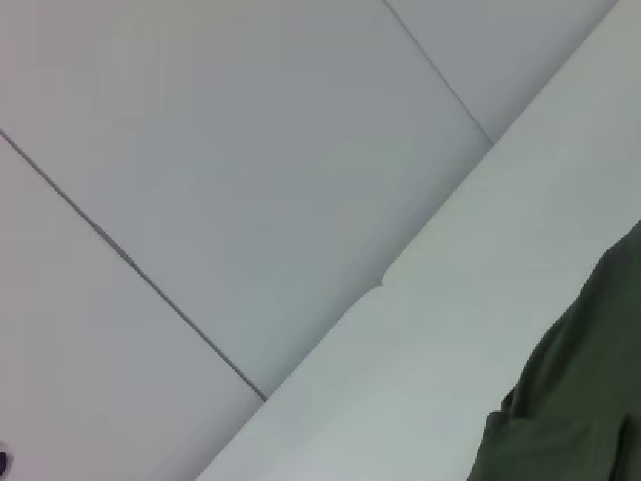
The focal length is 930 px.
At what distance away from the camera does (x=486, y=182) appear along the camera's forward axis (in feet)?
3.11

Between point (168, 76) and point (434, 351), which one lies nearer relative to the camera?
point (434, 351)

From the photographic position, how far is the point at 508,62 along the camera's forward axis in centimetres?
105.5

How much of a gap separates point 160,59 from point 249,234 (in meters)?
0.18

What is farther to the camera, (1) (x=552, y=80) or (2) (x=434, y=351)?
(1) (x=552, y=80)

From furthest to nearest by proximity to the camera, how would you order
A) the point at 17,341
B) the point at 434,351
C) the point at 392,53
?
the point at 392,53
the point at 17,341
the point at 434,351

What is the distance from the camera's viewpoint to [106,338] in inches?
33.81

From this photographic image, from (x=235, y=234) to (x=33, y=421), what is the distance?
9.79 inches

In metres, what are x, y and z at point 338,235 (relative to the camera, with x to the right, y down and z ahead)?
(0.019, -0.005, 0.960)

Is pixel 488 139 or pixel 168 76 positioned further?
pixel 488 139

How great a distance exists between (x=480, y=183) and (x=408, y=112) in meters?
0.11

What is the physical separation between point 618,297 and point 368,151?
1.457ft

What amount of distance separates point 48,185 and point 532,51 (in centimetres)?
55.6

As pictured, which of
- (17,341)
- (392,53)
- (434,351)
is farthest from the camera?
(392,53)

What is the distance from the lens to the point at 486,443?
0.54 m

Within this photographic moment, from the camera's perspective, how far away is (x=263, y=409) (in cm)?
89.4

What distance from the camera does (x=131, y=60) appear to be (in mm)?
877

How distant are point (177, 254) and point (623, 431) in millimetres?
518

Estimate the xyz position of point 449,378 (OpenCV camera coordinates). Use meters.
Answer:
(0.094, 0.101, 0.669)

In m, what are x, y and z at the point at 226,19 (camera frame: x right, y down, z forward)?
(-0.088, -0.210, 0.916)

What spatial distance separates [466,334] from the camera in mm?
706

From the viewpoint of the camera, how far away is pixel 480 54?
103.9 centimetres

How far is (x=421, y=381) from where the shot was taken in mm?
696
